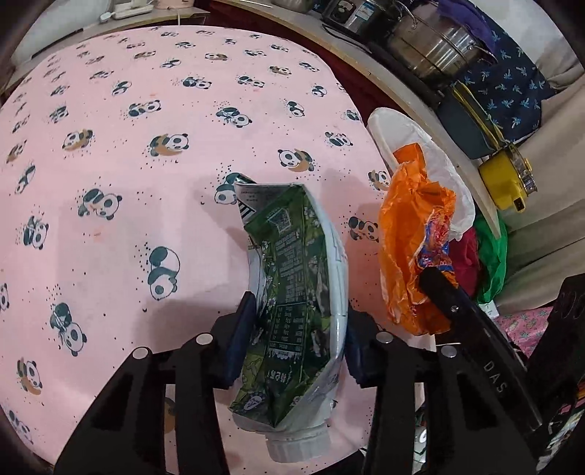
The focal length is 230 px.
### Camera-to-point at 188,158 range?
6.3 inches.

### how far is the point at 427,195 from the point at 470,151 in real life
22.0 inches.

### Based on this photo, what's the distance between the point at 345,344 and the point at 452,118?
25.9 inches.

### The point at 342,237 closer than the point at 427,195? Answer yes or no.
No.

### What is the distance between the camera and the point at 345,344?
3.3 inches.

### Compute the depth of the point at 470,151 in camera coordinates.
18.1 inches.

### How far away from the viewer does the point at 452,118 sit?
17.2 inches.

